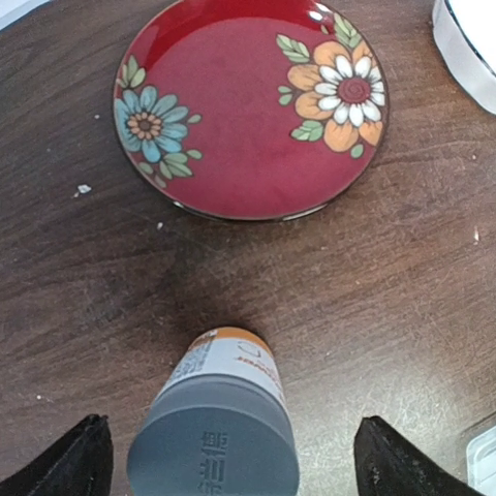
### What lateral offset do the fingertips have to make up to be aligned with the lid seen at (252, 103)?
Right by 0.010 m

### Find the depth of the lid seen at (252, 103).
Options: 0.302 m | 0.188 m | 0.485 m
0.188 m

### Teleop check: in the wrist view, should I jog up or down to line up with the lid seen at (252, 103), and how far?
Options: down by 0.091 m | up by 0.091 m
up by 0.091 m

